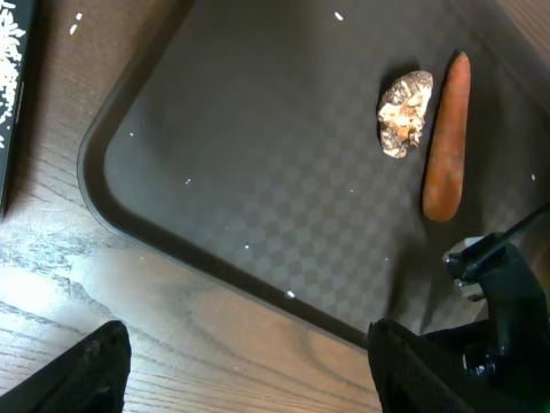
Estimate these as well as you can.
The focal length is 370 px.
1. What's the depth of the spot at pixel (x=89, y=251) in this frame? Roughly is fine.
9 in
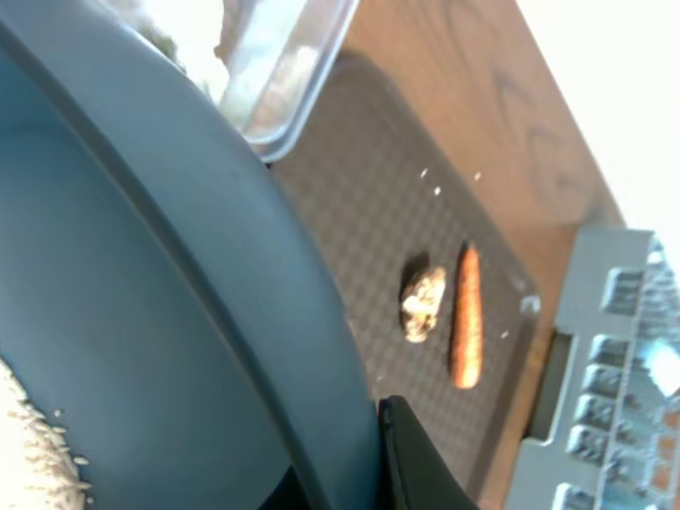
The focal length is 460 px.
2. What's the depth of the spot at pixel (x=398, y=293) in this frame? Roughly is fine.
15 in
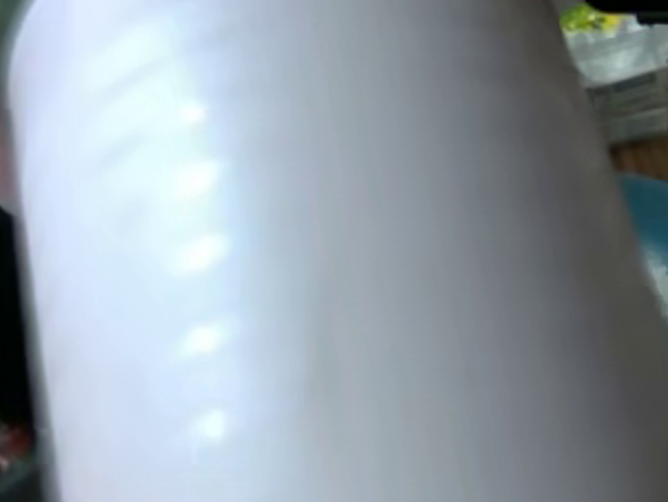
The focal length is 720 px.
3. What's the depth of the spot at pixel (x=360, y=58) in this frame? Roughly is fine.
3 in
